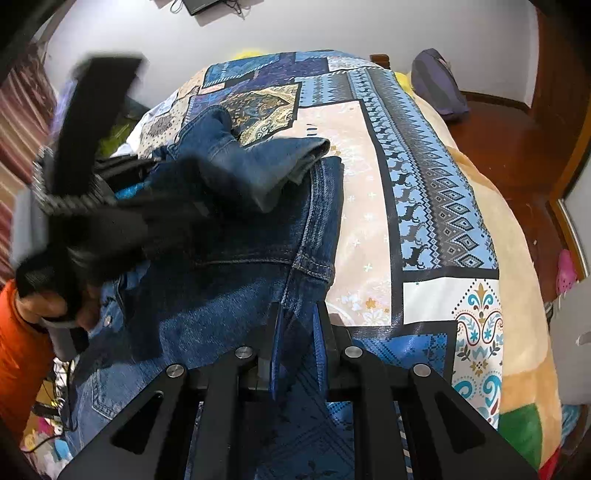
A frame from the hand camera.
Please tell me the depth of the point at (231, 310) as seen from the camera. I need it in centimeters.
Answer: approximately 12.8 centimeters
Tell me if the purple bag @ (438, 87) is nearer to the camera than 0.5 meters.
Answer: no
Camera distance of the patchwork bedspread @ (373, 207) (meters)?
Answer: approximately 0.157 meters
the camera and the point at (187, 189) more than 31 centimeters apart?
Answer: no
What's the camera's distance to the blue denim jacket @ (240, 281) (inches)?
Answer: approximately 5.4 inches
